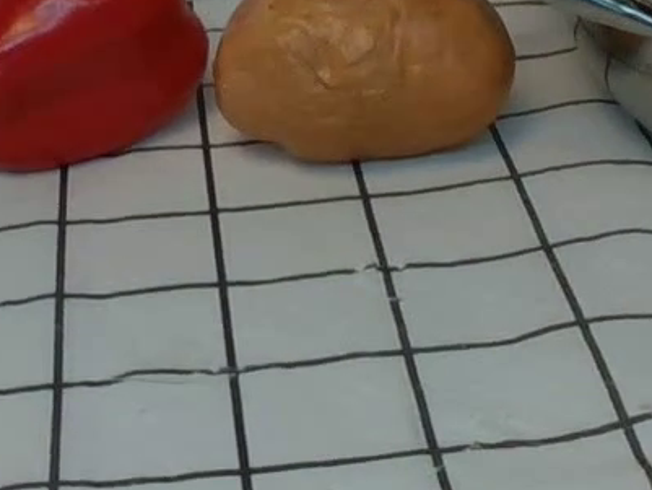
Question: is point (30,326) further away than 20 cm from cam
Return a boolean.
Answer: True

Question: In this picture, how far from the camera is point (142,292)? Tell me briefly.
Answer: Roughly 41.9 cm.

Question: If you stretched a string from point (30,326) straight to point (600,238), how long would it be? Tell me briefly.
Answer: 16.7 cm

Question: What's the z-distance of point (49,306) from the camera? Tell me briefly.
Answer: Roughly 41.5 cm.

